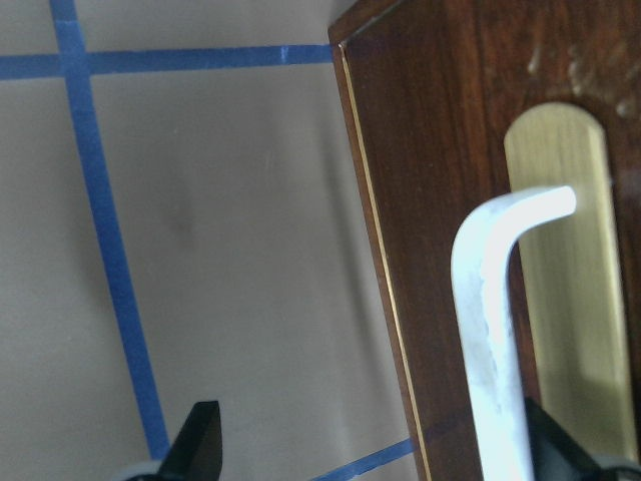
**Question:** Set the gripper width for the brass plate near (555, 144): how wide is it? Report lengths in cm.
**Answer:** about 2.7 centimeters

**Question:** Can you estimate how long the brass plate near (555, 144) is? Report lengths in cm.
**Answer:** about 10.0 centimeters

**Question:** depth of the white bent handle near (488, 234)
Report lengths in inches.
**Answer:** about 4.7 inches

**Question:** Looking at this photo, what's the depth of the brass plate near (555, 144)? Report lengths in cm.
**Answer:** about 12.7 centimeters

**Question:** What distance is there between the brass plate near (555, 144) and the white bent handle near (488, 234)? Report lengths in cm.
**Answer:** about 3.3 centimeters

